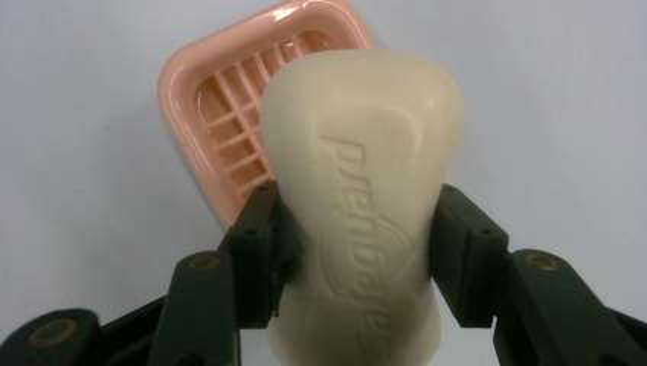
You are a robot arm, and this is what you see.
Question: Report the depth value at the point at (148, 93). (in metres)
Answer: 0.141 metres

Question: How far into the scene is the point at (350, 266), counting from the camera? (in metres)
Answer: 0.081 metres

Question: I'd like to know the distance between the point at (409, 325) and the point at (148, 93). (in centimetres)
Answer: 13.4 centimetres

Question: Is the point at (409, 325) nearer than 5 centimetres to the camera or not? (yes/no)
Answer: No

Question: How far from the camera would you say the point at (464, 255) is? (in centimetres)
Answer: 7.4 centimetres

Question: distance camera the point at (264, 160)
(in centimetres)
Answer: 13.9 centimetres

